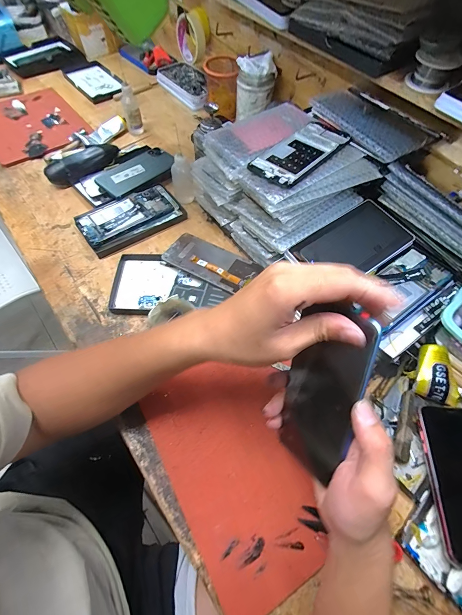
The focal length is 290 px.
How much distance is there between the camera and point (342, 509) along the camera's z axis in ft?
0.70

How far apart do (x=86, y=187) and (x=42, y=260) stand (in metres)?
0.17

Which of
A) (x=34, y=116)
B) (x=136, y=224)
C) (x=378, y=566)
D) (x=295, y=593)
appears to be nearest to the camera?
(x=378, y=566)

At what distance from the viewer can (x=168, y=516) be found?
1.003 ft

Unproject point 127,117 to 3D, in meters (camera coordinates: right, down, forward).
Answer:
(-0.223, -0.411, 0.623)

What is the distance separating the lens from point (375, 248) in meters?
0.43

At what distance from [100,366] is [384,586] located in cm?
29.0

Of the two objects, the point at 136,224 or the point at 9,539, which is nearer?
the point at 9,539

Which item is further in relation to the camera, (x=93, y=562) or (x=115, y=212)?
(x=115, y=212)

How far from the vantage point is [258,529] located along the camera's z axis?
0.982ft

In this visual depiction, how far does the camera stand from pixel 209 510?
0.31 metres

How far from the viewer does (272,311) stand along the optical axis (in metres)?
0.20

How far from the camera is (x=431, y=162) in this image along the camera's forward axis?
0.43m

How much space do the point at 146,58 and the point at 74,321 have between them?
78.9cm

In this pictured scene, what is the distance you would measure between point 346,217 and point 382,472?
36.4 centimetres

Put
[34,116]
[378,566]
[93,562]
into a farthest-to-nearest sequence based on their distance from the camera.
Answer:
[34,116] → [93,562] → [378,566]

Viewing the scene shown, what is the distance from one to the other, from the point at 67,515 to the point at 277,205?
0.50 metres

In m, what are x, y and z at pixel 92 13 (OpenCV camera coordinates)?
(-0.347, -0.736, 0.723)

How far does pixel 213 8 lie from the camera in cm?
58.6

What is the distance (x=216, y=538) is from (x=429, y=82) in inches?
22.94

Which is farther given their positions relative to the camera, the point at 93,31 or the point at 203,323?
the point at 93,31

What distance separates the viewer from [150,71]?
78.2cm

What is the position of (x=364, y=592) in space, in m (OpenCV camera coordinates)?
(0.099, 0.213, 0.216)
